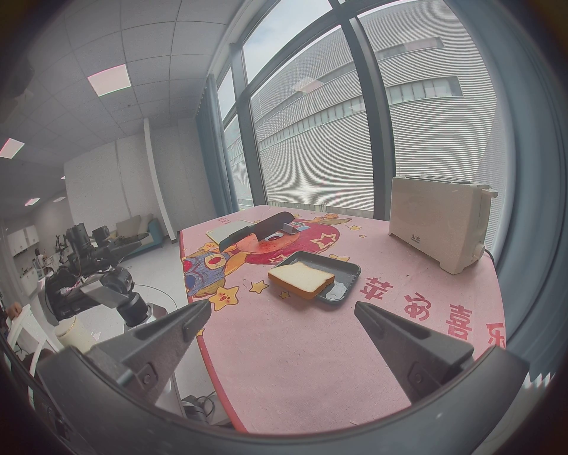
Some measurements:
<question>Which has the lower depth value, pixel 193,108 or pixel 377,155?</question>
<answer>Pixel 377,155</answer>
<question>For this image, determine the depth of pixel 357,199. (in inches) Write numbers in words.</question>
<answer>Thirty-six inches</answer>
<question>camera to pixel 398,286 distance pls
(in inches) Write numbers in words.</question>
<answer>Eight inches</answer>
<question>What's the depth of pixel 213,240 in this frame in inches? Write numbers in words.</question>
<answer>Twenty-two inches</answer>
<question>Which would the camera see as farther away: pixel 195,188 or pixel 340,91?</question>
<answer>Pixel 195,188</answer>
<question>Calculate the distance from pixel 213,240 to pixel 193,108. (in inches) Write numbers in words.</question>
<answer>One hundred forty-four inches</answer>
